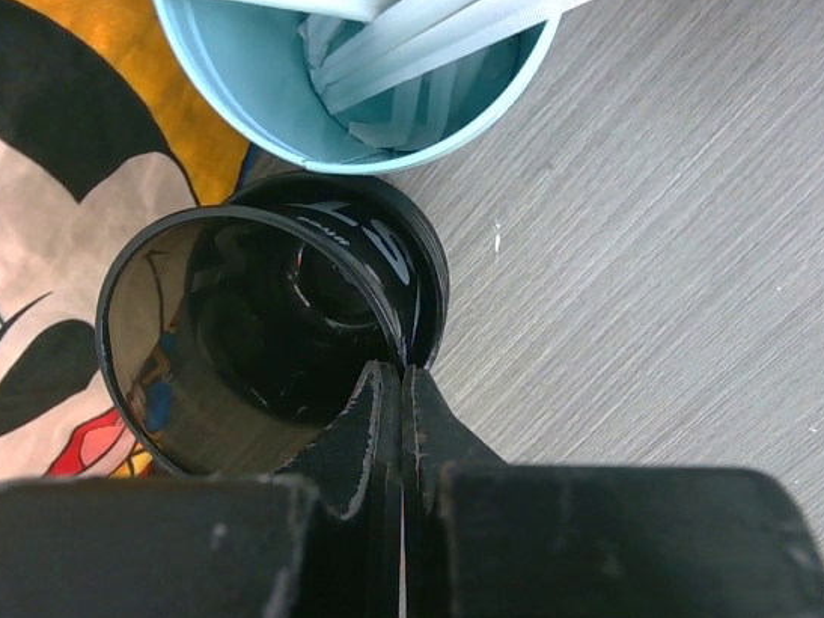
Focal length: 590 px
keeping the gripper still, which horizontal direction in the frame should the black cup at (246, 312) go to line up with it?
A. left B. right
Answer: B.
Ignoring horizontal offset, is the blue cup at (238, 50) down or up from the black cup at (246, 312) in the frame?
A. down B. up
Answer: B.
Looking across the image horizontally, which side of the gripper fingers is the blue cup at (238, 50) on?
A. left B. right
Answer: A.
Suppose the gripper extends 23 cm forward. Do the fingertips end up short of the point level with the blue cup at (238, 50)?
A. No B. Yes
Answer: A.
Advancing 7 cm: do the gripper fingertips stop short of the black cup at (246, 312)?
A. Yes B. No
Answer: B.
